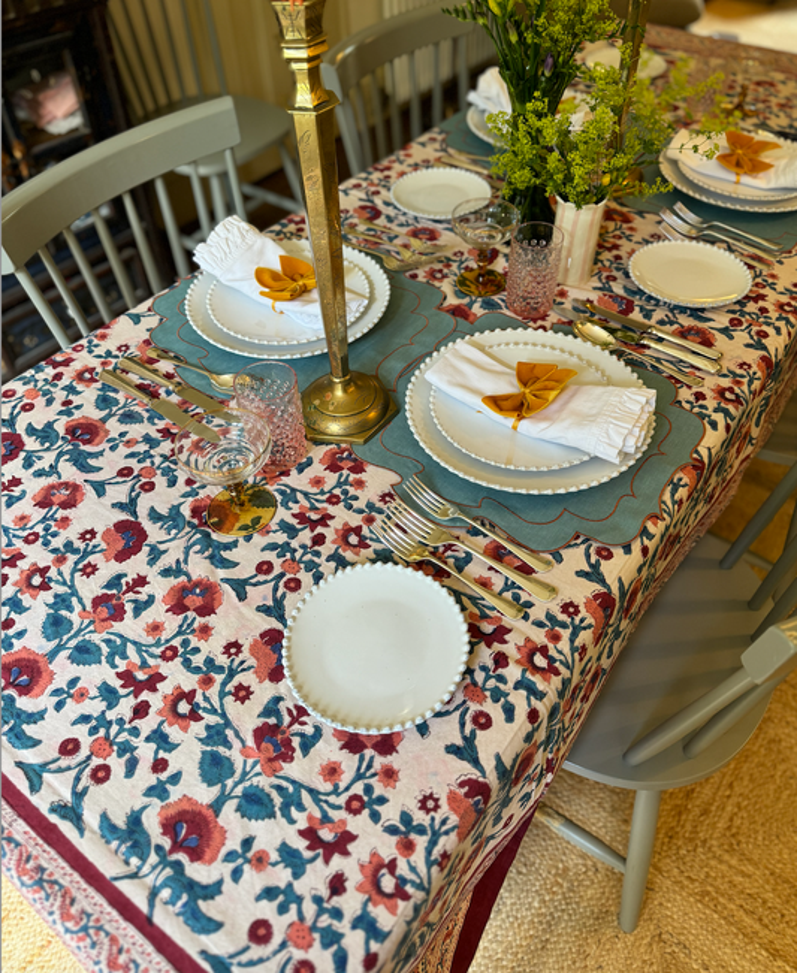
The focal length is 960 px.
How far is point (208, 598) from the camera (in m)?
1.019
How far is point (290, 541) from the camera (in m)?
1.066
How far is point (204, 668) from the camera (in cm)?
96.8
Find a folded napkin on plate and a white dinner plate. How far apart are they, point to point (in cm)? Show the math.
Folded napkin on plate: pixel (564, 417), depth: about 110.8 cm
White dinner plate: pixel (519, 477), depth: about 109.0 cm
Gap in the image plane: about 8.8 cm
Depth gap = 110.8 - 109.0 = 1.8 cm
Total distance = sqrt(gap in the image plane^2 + depth gap^2) = sqrt(8.8^2 + 1.8^2) = 9.0 cm
